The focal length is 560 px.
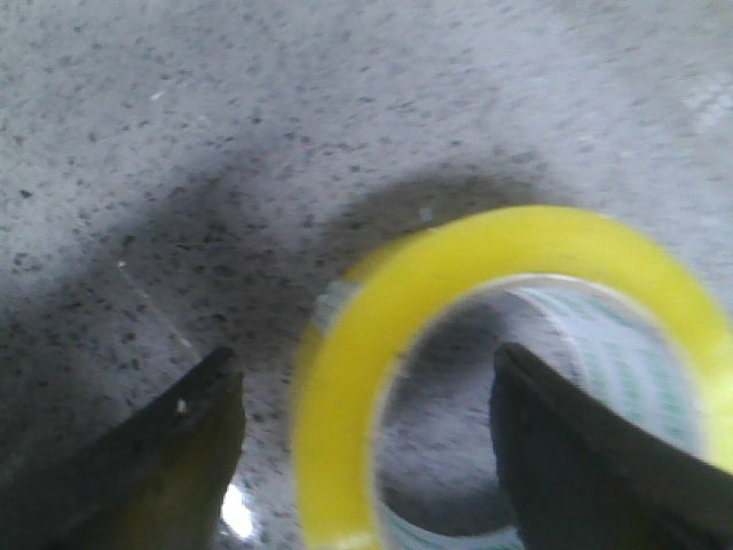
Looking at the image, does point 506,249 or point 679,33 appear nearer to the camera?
point 506,249

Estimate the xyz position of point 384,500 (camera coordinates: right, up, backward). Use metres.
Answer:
(0.005, -0.072, -0.166)

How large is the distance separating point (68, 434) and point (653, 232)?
0.183 metres

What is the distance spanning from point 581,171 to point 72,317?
0.156 m

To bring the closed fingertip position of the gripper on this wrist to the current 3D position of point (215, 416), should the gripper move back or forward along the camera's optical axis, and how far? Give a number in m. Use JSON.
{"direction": "back", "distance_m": 0.026}

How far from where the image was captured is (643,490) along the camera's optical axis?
64 mm

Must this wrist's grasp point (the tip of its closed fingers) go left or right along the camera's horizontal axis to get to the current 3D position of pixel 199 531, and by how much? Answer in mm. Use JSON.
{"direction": "left", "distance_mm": 25}

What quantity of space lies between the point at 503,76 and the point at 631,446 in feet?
0.425

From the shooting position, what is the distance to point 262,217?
0.534ft

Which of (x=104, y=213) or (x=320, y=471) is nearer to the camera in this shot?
(x=320, y=471)

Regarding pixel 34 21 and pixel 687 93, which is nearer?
pixel 34 21

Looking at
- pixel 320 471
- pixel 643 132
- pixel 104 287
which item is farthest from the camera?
pixel 643 132

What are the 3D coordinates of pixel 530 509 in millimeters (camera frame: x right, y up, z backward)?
(26, -41, -92)

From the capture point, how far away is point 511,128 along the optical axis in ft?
0.580

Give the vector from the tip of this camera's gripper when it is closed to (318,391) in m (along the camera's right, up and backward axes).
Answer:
(-0.010, 0.004, 0.000)

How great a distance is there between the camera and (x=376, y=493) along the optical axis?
11.9cm

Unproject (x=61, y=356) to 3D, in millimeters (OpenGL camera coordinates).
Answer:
(-82, -28, -152)

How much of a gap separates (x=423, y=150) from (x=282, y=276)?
0.187 ft

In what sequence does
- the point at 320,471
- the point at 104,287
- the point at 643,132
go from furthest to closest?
the point at 643,132 → the point at 104,287 → the point at 320,471

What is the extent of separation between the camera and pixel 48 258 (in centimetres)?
15.3

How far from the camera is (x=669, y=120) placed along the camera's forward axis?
0.610ft

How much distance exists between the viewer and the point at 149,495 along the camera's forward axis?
0.063 meters

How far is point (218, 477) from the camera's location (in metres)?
0.094

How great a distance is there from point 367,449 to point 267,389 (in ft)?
0.171

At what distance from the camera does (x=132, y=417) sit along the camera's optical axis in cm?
8.1

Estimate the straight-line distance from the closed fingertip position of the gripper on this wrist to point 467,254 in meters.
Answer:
0.040
